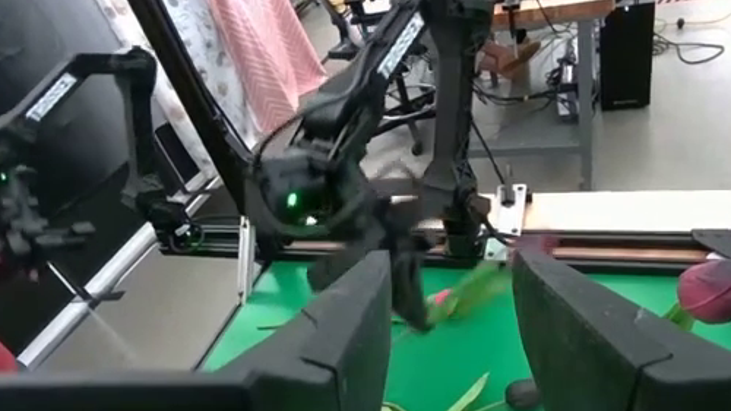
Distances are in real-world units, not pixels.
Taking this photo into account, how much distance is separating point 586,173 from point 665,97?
3.011 ft

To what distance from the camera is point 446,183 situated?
66.0 cm

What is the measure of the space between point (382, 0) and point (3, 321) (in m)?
2.19

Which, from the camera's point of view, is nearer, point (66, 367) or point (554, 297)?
point (554, 297)

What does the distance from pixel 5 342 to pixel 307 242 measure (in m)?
2.05

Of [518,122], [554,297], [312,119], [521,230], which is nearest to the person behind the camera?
[554,297]

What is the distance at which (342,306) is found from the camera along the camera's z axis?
3.19 inches

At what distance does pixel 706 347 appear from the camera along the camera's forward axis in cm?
6.1

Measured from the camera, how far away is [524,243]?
2.422 ft

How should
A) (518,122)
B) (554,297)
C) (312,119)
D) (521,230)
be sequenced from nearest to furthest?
(554,297) < (312,119) < (521,230) < (518,122)

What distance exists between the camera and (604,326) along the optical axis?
69mm

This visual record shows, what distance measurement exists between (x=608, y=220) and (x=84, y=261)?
2574 mm

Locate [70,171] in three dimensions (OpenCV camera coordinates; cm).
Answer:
(-144.3, -16.7, 241.5)

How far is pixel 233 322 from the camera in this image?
82.1 centimetres

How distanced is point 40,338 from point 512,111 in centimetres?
252.4

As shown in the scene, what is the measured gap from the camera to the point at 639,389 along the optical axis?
6.0cm

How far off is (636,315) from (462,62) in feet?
1.89

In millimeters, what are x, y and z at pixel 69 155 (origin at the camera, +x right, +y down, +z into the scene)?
(-1443, -245, 2401)

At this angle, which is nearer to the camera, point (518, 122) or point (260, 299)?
point (260, 299)

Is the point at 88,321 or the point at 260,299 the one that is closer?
the point at 260,299

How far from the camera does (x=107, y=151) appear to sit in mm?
2572

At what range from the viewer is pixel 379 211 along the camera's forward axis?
0.50 m

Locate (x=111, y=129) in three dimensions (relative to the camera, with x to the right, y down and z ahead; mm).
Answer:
(-1334, -404, 2578)
